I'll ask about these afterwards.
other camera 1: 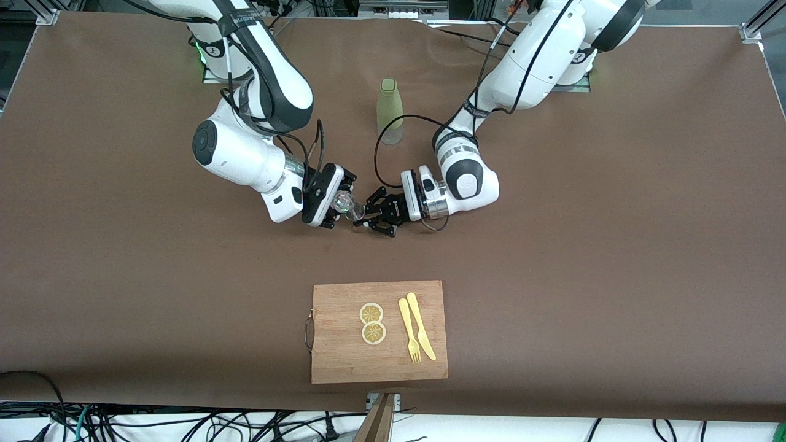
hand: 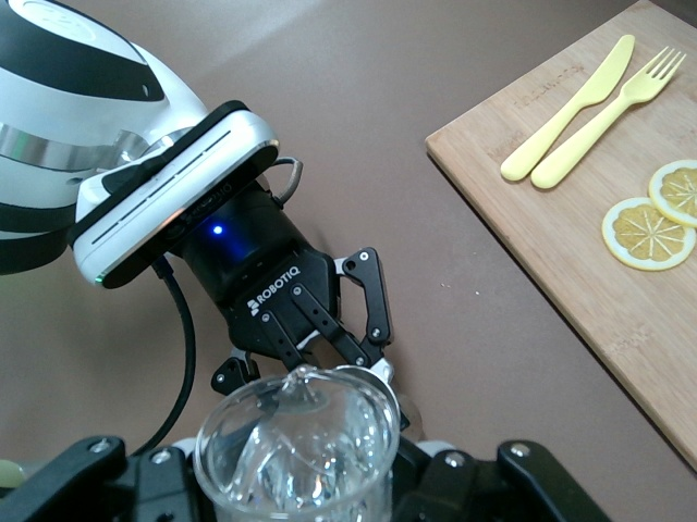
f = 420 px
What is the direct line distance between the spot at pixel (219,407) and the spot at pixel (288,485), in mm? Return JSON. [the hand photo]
{"value_mm": 31}
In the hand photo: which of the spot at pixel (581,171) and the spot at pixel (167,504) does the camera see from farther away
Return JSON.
{"value": "spot at pixel (581,171)"}
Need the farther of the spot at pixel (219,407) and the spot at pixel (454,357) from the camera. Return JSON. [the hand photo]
{"value": "spot at pixel (454,357)"}
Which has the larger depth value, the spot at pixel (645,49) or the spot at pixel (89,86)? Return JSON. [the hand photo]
{"value": "spot at pixel (645,49)"}
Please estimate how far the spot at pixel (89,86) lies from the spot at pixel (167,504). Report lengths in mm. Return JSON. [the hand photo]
{"value_mm": 247}
